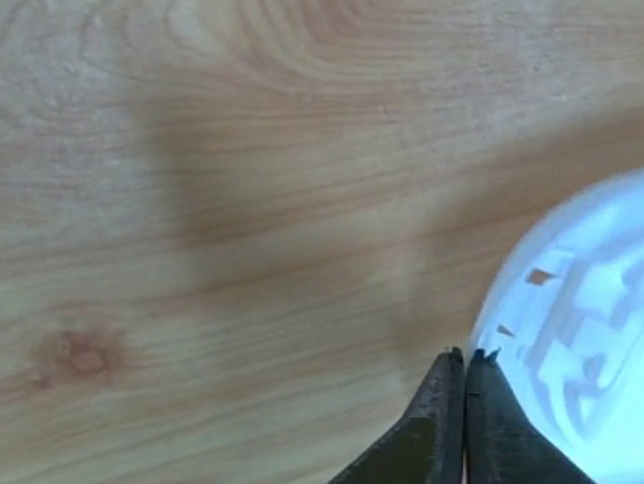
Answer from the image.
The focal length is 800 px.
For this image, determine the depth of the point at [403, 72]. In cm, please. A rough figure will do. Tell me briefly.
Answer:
About 14 centimeters from the camera.
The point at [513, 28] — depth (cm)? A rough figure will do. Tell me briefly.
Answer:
Around 14 centimeters.
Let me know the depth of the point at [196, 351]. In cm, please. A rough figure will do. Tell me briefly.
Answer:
16 centimeters from the camera.
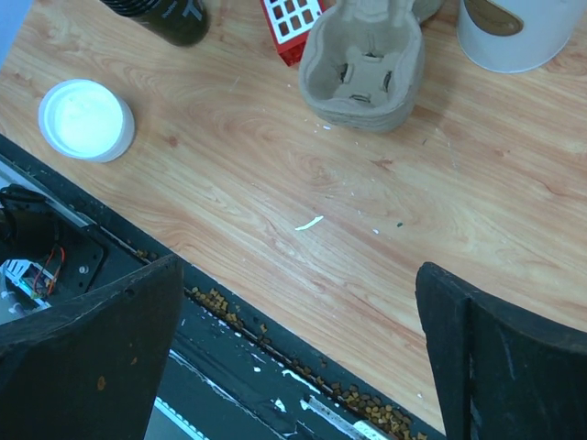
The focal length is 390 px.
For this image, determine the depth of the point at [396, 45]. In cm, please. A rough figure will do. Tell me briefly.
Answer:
About 36 centimeters from the camera.
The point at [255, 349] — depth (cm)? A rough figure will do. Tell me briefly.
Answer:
Around 43 centimeters.
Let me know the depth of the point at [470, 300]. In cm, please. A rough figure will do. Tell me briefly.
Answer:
10 centimeters from the camera.
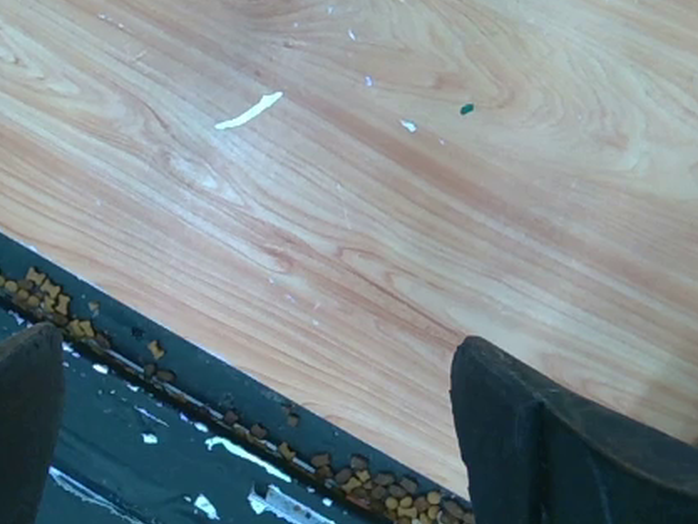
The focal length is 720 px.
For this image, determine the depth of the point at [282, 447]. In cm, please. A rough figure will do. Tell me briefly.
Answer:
About 36 centimeters from the camera.
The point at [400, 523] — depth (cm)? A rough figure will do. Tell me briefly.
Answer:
Around 36 centimeters.
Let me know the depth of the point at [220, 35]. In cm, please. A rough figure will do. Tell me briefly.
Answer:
32 centimeters from the camera.
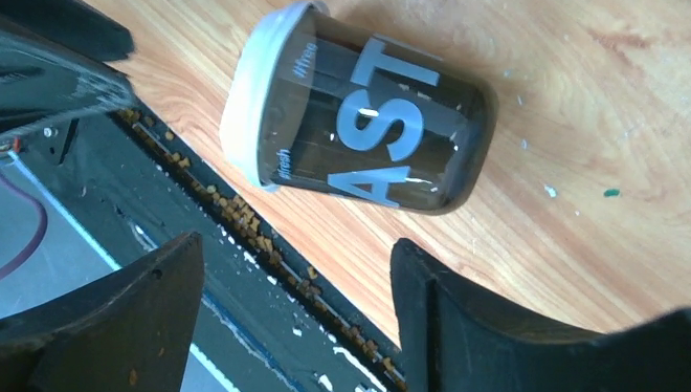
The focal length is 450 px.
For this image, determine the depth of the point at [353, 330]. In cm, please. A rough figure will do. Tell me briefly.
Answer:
About 33 centimeters from the camera.
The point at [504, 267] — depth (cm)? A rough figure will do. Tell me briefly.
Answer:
Around 25 centimeters.
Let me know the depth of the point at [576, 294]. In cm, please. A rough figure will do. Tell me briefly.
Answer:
24 centimeters from the camera.
